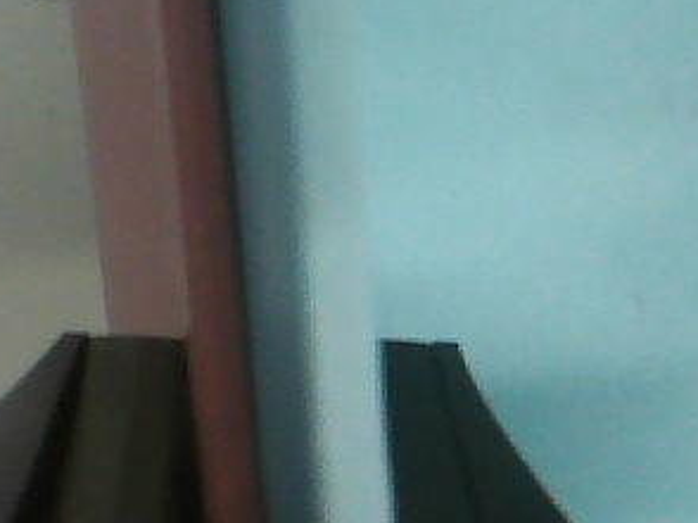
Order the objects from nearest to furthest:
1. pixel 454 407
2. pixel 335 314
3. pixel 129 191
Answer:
pixel 335 314 < pixel 454 407 < pixel 129 191

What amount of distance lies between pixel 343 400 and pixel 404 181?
13.3cm

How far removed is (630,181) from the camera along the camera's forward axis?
0.672 feet

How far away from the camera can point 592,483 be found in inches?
8.14

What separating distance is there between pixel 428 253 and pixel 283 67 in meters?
0.131

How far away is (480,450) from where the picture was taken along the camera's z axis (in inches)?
3.86

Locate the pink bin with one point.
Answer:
[129, 5]

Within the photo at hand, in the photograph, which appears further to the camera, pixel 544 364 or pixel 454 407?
pixel 544 364

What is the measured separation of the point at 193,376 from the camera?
0.089 m

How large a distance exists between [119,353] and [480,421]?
0.108 feet

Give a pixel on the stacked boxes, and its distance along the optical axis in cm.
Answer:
(198,5), 8.7 cm

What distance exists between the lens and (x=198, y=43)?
0.089 meters

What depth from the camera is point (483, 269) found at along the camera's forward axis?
0.200 m

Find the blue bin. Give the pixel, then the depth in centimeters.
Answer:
(646, 5), 20.2 centimeters

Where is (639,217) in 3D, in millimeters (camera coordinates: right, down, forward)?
(49, -8, 206)

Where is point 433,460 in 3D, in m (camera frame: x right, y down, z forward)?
(0.006, 0.015, 0.094)

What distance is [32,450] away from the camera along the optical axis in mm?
88

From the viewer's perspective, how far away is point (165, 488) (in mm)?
83

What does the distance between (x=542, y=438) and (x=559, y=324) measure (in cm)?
2.0

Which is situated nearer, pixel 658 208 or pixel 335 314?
pixel 335 314
